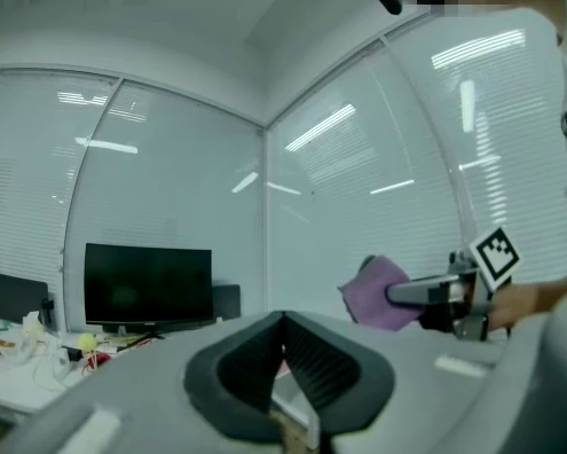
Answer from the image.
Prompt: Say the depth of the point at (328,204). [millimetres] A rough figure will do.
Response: 966 mm

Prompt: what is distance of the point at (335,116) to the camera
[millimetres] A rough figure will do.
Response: 971 mm

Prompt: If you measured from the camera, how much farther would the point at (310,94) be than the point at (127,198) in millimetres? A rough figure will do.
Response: 337 mm

